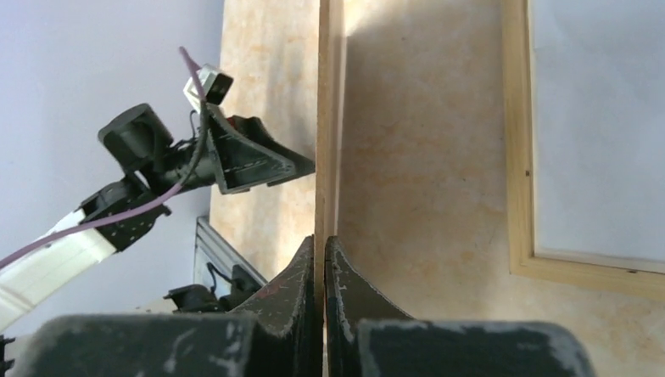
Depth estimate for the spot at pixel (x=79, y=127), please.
25.7in
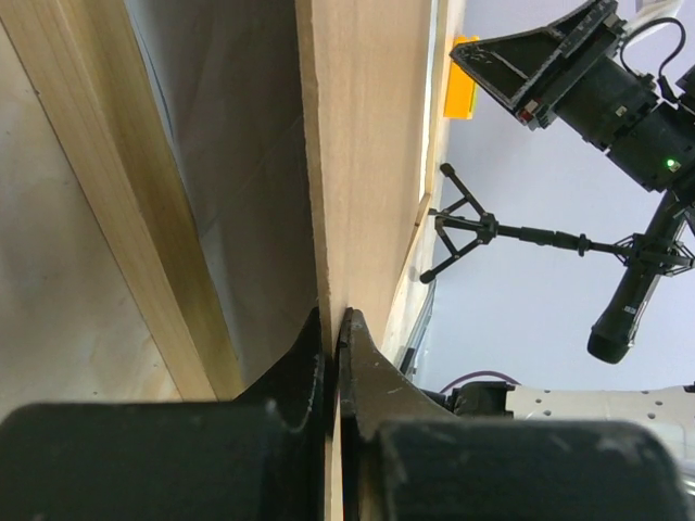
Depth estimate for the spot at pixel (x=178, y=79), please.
5.0in
